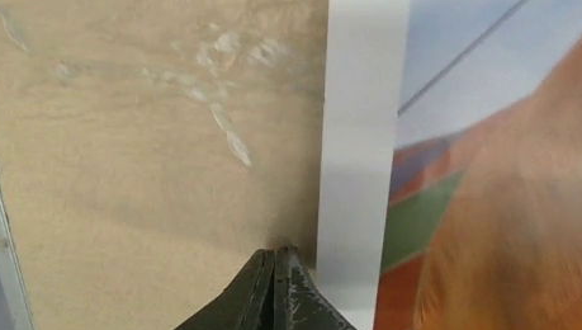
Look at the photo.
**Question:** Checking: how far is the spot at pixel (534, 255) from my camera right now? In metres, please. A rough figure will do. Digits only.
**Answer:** 0.13

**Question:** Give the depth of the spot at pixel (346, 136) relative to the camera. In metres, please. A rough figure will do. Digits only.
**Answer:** 0.13

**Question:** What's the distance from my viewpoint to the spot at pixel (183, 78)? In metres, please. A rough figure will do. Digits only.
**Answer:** 0.14

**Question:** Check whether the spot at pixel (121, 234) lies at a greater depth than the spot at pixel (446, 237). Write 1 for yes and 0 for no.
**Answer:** 1

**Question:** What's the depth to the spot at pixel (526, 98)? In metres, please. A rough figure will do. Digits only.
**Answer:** 0.11

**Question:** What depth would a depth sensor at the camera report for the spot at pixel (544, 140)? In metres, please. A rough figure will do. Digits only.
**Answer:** 0.12

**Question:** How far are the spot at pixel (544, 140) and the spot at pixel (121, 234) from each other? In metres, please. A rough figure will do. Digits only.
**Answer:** 0.12

